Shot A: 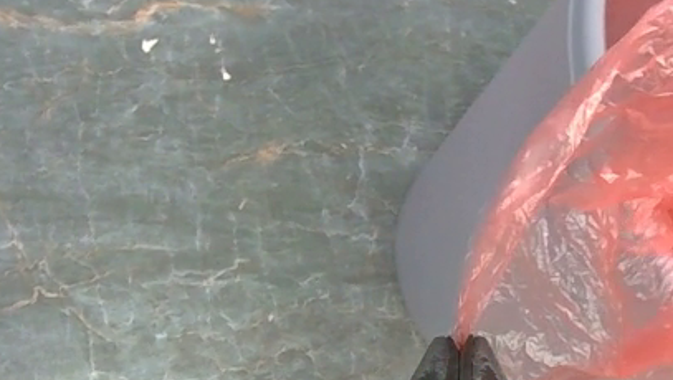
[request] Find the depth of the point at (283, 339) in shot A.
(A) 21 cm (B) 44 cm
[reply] (B)
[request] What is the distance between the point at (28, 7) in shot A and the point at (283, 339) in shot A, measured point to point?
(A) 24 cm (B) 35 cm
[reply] (A)
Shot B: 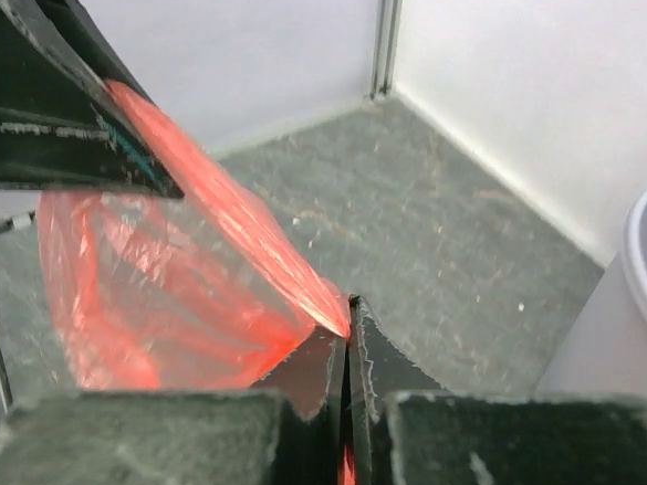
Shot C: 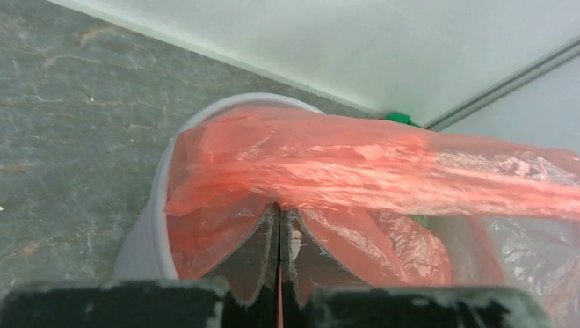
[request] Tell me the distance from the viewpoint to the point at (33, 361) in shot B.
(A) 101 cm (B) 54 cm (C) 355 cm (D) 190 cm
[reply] (B)
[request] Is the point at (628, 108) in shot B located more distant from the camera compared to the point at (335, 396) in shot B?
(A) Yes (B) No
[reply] (A)
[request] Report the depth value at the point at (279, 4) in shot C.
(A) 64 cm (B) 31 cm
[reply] (A)
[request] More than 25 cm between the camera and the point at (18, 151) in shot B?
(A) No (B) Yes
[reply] (A)
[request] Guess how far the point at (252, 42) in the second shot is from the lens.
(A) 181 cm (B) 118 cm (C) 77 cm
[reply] (C)
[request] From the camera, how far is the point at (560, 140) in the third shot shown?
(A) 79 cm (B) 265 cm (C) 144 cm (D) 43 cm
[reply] (A)
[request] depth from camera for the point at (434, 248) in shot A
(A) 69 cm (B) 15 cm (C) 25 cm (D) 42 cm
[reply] (D)
